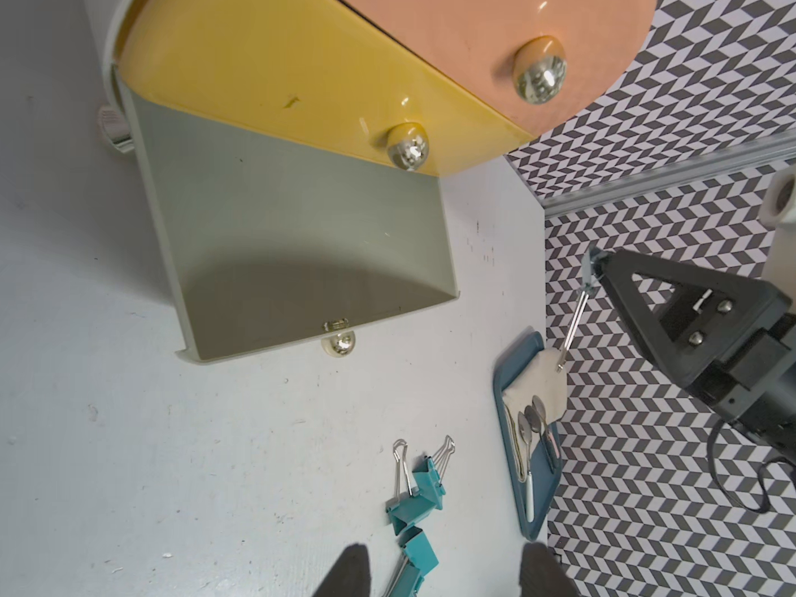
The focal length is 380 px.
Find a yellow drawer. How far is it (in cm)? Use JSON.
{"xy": [246, 51], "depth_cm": 12.8}
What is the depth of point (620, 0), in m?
0.148
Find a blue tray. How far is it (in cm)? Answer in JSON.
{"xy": [514, 362], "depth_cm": 65.1}
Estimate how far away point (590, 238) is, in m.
0.855
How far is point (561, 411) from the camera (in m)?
0.786
